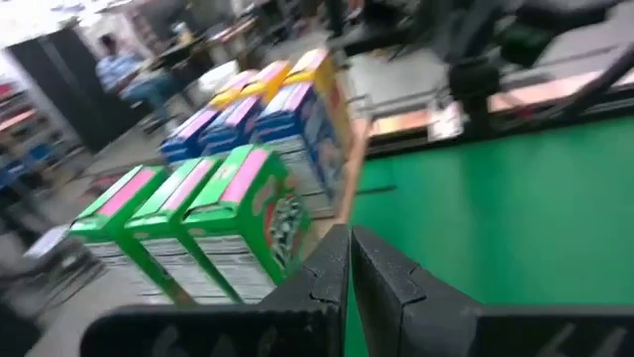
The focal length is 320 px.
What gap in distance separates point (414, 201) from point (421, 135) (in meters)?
0.185

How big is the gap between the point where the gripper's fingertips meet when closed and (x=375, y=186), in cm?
49.0

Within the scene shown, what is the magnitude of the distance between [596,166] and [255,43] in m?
4.794

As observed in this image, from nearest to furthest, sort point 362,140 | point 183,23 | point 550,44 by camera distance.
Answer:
1. point 550,44
2. point 362,140
3. point 183,23

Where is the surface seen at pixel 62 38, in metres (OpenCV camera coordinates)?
(-3.465, -1.932, 4.278)

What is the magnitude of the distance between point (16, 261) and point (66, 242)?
407 millimetres

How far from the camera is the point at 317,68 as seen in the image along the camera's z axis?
13.98 inches

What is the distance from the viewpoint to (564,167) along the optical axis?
0.469m

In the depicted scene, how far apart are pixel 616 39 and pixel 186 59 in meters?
4.187

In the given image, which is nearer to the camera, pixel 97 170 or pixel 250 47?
pixel 97 170

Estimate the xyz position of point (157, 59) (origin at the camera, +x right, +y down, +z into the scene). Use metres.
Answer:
(-1.952, -1.468, 3.814)

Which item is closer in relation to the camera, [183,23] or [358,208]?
[358,208]

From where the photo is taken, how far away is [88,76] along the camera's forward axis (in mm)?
4524

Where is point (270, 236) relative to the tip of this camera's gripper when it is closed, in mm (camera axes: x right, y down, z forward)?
(-41, 16, 93)

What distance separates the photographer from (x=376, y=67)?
3557mm

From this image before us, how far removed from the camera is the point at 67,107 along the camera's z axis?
4.338 metres

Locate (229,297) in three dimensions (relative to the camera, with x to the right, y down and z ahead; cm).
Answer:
(-6.7, 8.6, 23.8)

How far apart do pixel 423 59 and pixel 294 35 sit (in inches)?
92.60

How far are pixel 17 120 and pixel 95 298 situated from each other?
10.900ft

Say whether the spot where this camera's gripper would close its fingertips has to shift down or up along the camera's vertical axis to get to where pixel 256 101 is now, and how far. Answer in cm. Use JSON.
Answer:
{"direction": "up", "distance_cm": 10.3}

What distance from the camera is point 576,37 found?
2617 mm

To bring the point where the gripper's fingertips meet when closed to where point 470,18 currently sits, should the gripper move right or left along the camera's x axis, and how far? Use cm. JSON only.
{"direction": "right", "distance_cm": 12.3}

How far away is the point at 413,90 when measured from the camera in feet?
9.271

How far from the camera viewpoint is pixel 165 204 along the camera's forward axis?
0.680ft

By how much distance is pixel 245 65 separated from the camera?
170.10 inches

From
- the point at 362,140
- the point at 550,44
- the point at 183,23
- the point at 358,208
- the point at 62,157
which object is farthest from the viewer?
the point at 62,157

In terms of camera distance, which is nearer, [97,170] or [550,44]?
[550,44]
